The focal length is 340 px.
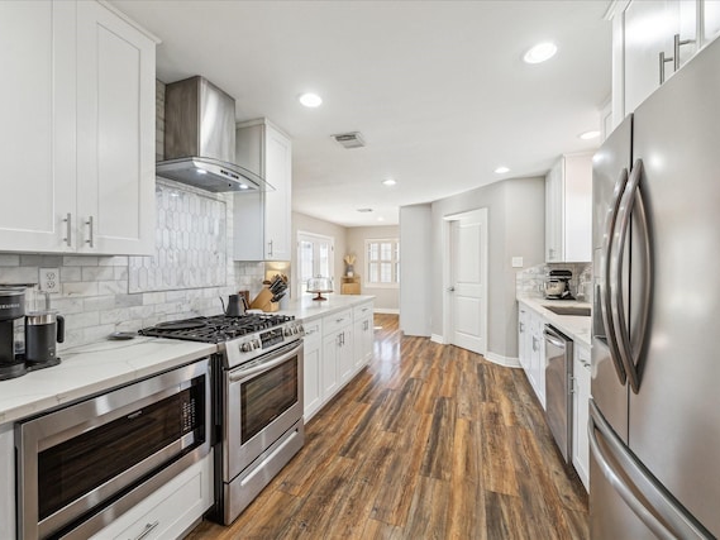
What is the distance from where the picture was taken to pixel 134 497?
1261 millimetres

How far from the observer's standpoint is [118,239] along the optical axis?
1547mm

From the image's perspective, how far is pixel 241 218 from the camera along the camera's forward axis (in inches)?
109

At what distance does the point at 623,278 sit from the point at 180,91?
246cm

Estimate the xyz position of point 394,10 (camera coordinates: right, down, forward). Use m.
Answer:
(0.15, -1.18, 1.54)

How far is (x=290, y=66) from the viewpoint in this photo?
1.97m

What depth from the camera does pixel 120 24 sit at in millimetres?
1533

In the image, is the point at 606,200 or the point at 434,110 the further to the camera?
the point at 434,110

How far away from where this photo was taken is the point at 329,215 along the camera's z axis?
7.36m

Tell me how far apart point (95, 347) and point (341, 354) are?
209 centimetres

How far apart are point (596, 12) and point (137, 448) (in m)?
2.73

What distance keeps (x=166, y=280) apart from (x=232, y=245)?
681mm

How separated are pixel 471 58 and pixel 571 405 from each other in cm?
209

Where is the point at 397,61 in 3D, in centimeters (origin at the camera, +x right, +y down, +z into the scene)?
(21, -118, 192)

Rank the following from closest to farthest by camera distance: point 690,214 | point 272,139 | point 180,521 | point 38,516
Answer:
point 690,214, point 38,516, point 180,521, point 272,139

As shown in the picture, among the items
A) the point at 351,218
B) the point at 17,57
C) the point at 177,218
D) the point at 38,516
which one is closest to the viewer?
the point at 38,516

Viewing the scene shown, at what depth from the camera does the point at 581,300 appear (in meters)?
3.86

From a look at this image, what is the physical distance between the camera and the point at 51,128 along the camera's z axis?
1.28m

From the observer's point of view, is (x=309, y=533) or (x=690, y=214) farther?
(x=309, y=533)

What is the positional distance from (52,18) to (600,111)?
322 cm

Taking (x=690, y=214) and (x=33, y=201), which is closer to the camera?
(x=690, y=214)

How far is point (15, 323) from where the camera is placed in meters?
1.42

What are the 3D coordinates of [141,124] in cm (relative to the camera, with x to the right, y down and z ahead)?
(-109, -72, 164)
